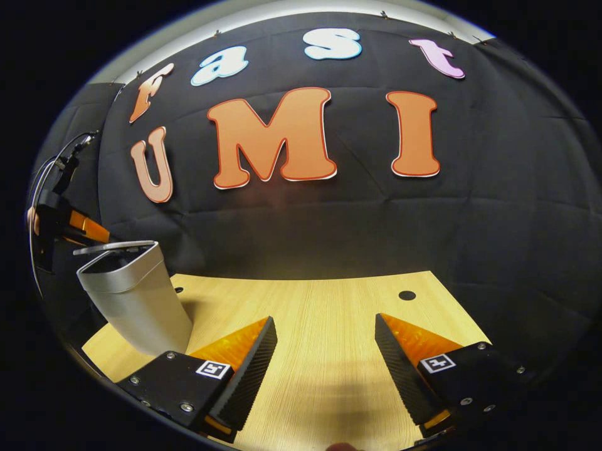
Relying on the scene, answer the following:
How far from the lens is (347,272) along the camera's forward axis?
0.629 m

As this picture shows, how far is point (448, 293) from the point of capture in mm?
452

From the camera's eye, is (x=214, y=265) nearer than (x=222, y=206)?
No

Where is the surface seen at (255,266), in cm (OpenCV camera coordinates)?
(-15.6, 15.7, 65.6)

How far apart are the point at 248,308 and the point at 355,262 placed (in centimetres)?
37.0

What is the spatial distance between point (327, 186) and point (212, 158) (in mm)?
361

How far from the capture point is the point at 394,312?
1.426 feet

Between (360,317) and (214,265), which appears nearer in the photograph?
(360,317)

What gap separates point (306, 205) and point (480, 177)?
60.6 centimetres

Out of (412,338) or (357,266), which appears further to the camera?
(357,266)

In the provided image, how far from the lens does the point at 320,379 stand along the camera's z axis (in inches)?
10.33

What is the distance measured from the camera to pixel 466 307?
1.931ft

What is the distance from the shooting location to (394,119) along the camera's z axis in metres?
0.450

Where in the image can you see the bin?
[134,301]

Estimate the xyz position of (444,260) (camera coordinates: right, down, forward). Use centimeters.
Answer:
(50.8, 14.1, 57.1)

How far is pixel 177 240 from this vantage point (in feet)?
2.180

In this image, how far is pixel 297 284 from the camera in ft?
2.085

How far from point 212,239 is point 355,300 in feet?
1.666
